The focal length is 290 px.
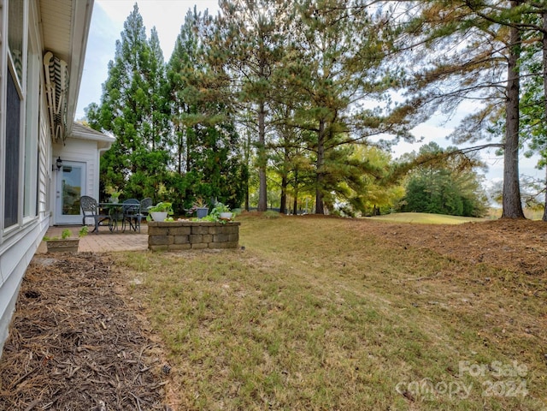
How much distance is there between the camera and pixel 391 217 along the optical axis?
52.4 feet

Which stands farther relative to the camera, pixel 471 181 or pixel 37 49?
pixel 471 181

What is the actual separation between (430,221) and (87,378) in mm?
15263

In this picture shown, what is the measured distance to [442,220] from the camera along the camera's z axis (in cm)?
1545

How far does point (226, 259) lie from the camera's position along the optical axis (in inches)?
165

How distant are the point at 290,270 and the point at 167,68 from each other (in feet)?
38.1

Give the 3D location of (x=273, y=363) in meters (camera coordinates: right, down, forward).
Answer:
(0.00, 1.20, 2.19)

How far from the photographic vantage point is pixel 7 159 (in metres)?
1.49

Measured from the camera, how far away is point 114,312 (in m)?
2.44

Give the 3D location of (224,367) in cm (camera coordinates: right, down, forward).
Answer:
(-35, 116, 206)

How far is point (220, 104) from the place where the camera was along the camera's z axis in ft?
41.2

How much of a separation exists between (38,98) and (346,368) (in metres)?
4.20

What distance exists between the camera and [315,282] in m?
3.92

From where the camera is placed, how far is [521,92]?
849 cm

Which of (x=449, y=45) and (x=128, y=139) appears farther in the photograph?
(x=128, y=139)

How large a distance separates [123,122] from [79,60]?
28.4ft

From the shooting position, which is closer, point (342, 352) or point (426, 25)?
point (342, 352)

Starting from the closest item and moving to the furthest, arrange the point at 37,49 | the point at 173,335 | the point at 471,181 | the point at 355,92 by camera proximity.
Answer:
1. the point at 173,335
2. the point at 37,49
3. the point at 355,92
4. the point at 471,181

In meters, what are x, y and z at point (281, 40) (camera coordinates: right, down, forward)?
(0.30, -6.18, 10.79)

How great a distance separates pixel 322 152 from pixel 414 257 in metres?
7.24

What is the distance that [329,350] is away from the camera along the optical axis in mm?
2428

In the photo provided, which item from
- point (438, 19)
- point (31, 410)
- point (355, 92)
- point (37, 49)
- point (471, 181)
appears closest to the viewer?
point (31, 410)

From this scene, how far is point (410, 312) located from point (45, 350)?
3488 millimetres
